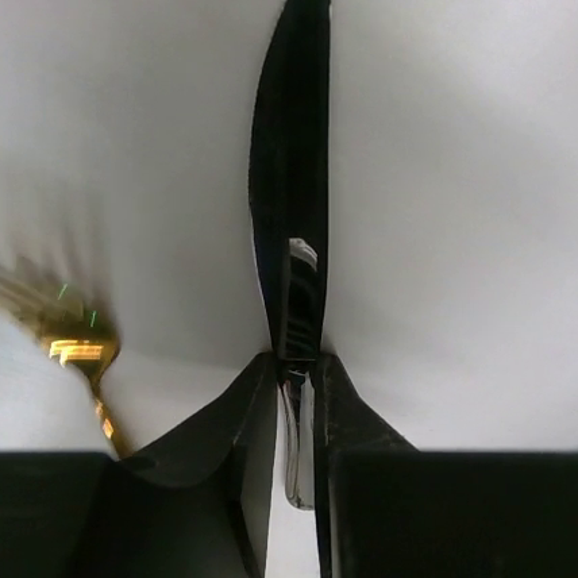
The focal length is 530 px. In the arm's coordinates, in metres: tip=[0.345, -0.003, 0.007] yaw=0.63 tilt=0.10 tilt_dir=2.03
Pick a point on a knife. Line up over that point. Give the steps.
Knife: at (292, 103)
Going straight down, the gripper lands at: (297, 364)
Offset right in the picture ≈ 0.001 m
Offset up in the picture ≈ 0.078 m
Picture right, in the arm's axes = (cos(yaw), sin(yaw)) = (cos(0.63), sin(0.63)) = (0.808, 0.589)
Picture up, in the arm's axes = (-sin(yaw), cos(yaw)) = (-0.589, 0.808)
Move = offset right · picture right + offset up · picture up = 0.001 · (0.808, 0.589) + 0.078 · (-0.589, 0.808) = (-0.045, 0.064) m
New position = tip + move = (0.345, -0.003) + (-0.045, 0.064) = (0.300, 0.061) m
Distance to move = √((-0.045)² + 0.064²) = 0.078 m
Lined up already (within 0.02 m)? 0.078 ≥ 0.02, so no
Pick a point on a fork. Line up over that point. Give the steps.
Fork: at (73, 332)
Going straight down, the gripper lands at: (297, 364)
Offset right in the picture ≈ -0.058 m
Offset up in the picture ≈ 0.015 m
Picture right, in the arm's axes = (cos(yaw), sin(yaw)) = (cos(0.63), sin(0.63)) = (0.808, 0.589)
Picture up, in the arm's axes = (-sin(yaw), cos(yaw)) = (-0.589, 0.808)
Move = offset right · picture right + offset up · picture up = -0.058 · (0.808, 0.589) + 0.015 · (-0.589, 0.808) = (-0.056, -0.022) m
New position = tip + move = (0.345, -0.003) + (-0.056, -0.022) = (0.289, -0.025) m
Distance to move = √((-0.056)² + (-0.022)²) = 0.060 m
Lined up already (within 0.02 m)? 0.060 ≥ 0.02, so no
